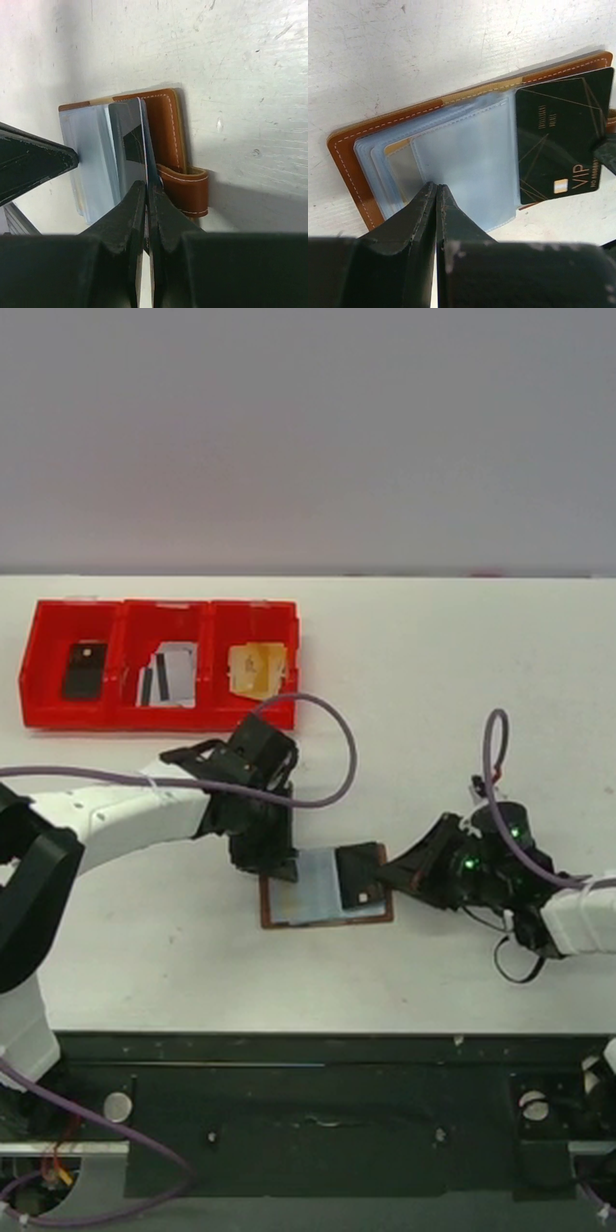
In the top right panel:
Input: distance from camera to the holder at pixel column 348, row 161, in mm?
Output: 132 millimetres
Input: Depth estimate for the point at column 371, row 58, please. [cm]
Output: 11.3 centimetres
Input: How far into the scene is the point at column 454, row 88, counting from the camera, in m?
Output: 0.137 metres
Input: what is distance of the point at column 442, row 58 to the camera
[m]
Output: 0.126 metres
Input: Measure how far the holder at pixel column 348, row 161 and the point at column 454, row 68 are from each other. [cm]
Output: 6.8 centimetres
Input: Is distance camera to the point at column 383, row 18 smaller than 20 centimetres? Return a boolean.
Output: true
